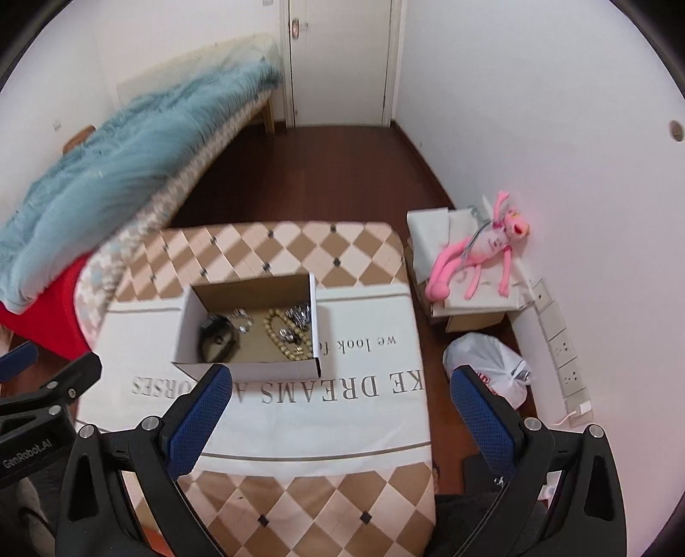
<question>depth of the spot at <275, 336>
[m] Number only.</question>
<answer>0.359</answer>
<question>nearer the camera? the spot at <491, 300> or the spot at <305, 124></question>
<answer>spot at <491, 300></answer>
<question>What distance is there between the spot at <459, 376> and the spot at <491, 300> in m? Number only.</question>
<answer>0.730</answer>
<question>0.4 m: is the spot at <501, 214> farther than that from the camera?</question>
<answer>yes</answer>
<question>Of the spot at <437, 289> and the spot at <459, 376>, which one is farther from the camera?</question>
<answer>spot at <437, 289></answer>
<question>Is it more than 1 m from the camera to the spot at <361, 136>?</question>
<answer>yes</answer>
